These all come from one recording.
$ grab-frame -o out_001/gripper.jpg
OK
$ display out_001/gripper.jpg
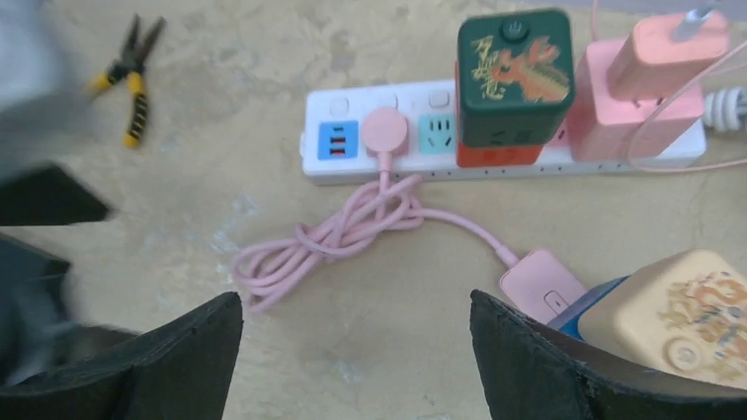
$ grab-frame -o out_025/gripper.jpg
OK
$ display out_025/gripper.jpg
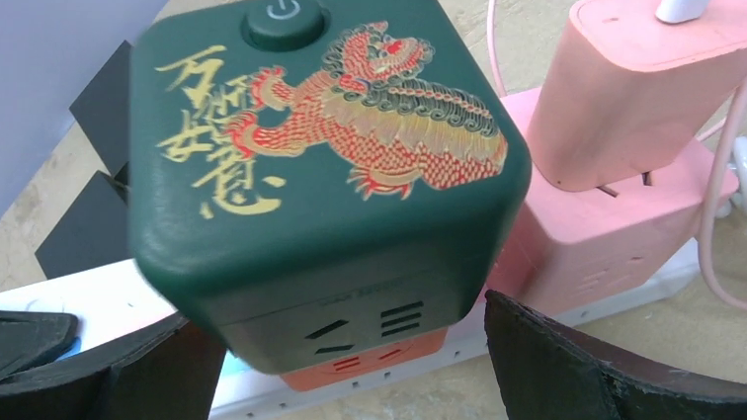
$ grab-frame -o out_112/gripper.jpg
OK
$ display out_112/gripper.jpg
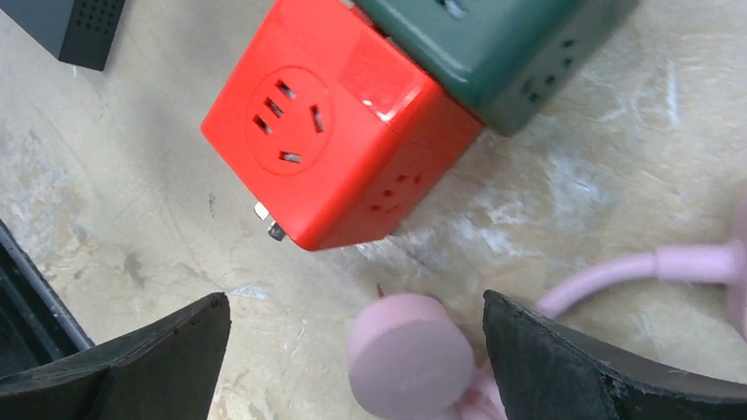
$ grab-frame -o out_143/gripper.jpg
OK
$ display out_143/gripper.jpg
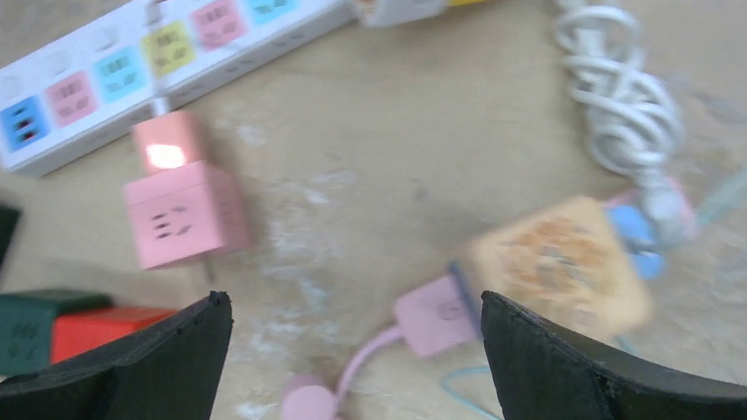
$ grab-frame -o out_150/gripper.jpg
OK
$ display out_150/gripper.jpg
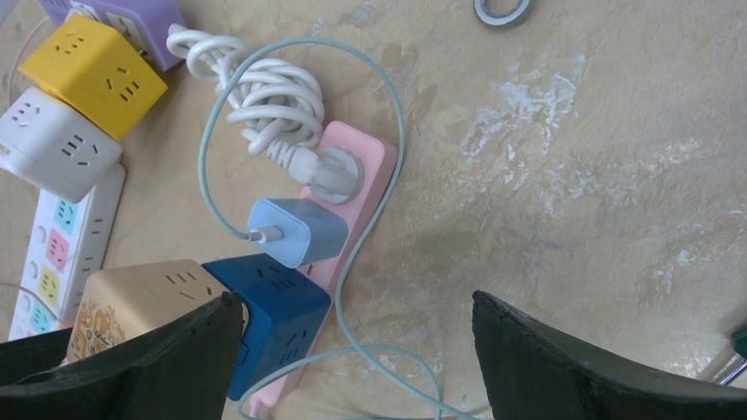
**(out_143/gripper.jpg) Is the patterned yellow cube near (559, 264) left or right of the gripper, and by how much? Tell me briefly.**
8.0 cm to the right, approximately.

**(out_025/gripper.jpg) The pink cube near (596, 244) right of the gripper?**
yes

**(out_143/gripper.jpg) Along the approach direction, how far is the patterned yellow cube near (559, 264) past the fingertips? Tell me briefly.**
About 2.2 cm.

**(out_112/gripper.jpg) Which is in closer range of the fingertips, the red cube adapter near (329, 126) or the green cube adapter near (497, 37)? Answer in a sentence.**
Go with the red cube adapter.

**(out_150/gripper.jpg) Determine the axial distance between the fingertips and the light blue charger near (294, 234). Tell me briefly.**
7.3 cm forward.

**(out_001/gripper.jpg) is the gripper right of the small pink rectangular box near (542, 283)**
no

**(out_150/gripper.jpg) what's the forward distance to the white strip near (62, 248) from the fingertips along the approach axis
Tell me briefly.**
Close to 18.5 cm.

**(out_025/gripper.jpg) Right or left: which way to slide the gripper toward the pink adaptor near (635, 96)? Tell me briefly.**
Right, that's it.

